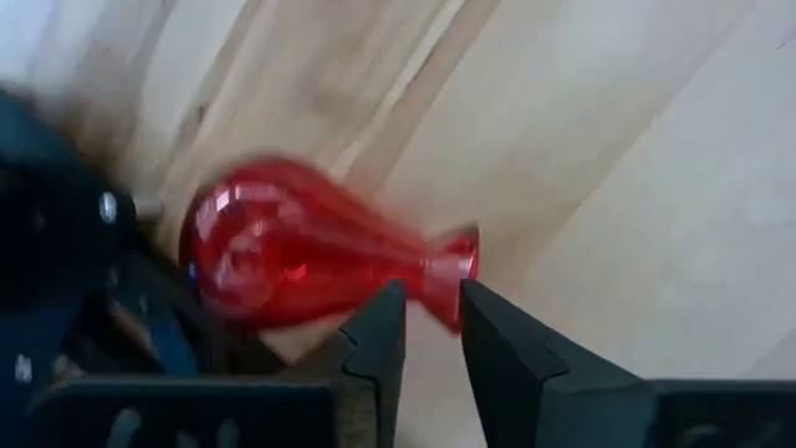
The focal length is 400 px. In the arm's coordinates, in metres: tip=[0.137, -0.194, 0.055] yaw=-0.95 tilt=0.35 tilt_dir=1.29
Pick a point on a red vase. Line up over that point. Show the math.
Red vase: at (291, 253)
Spot straight below the gripper: (450, 274)
Gap right in the image ≈ -0.054 m
Gap up in the image ≈ 0.008 m
Image right, in the arm's axes = (cos(yaw), sin(yaw)) = (cos(-0.95), sin(-0.95)) = (0.582, -0.813)
Image up, in the arm's axes = (-sin(yaw), cos(yaw)) = (0.813, 0.582)
Move = gap right · image right + gap up · image up = -0.054 · (0.582, -0.813) + 0.008 · (0.813, 0.582) = (-0.025, 0.049) m
Goal = tip + move = (0.137, -0.194) + (-0.025, 0.049) = (0.112, -0.145) m
Length of the move = √((-0.025)² + 0.049²) = 0.055 m
Lined up already (within 0.02 m)? 0.055 ≥ 0.02, so no
